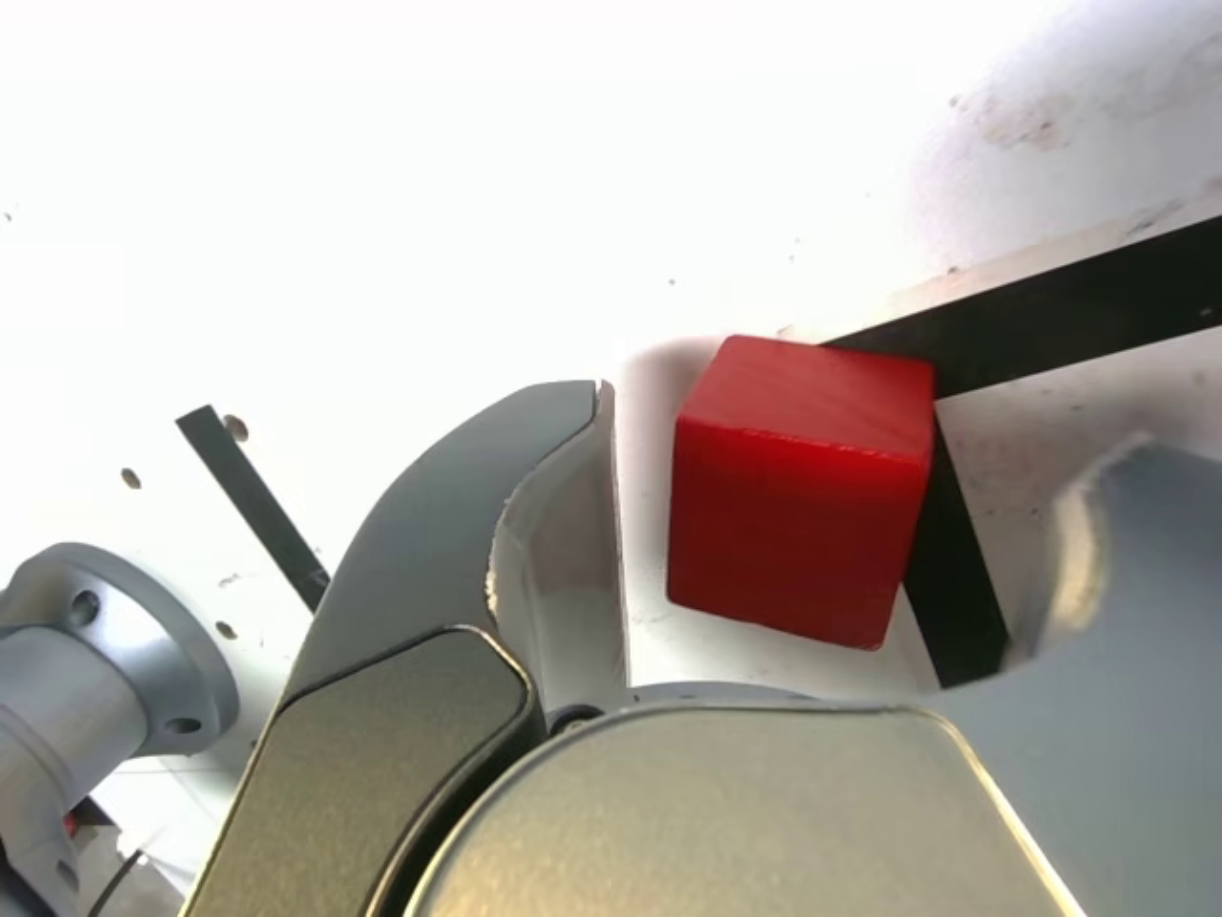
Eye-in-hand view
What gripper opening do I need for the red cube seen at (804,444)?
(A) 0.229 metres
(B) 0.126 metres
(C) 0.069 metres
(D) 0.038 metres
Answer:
D
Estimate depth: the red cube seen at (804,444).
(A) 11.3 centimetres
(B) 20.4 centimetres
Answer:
A
